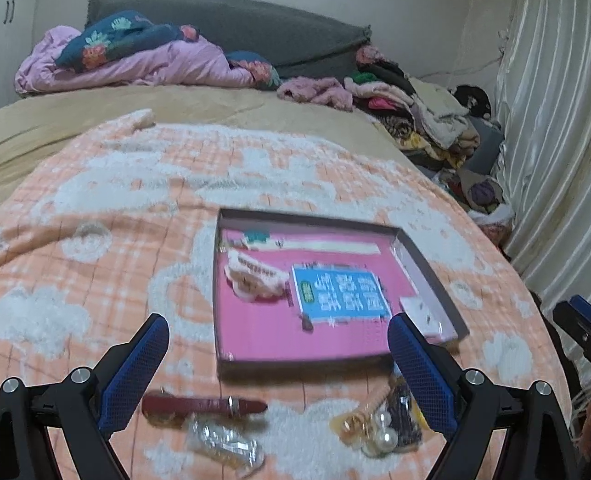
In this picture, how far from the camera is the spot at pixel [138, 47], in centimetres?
100.1
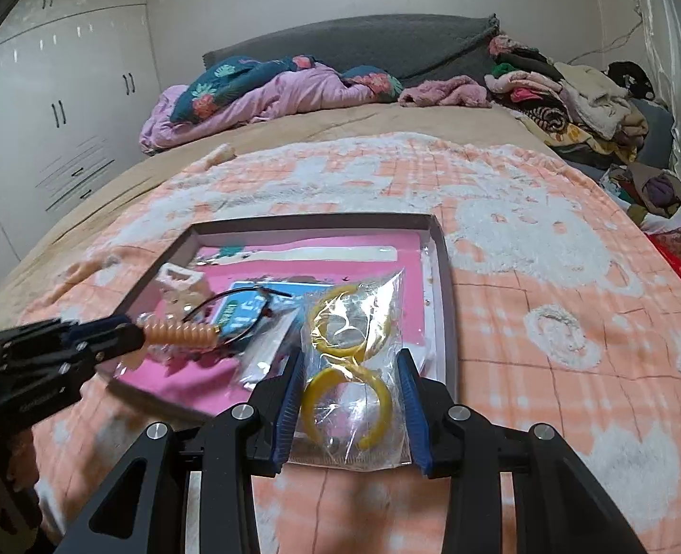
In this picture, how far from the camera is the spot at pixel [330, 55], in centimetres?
152.2
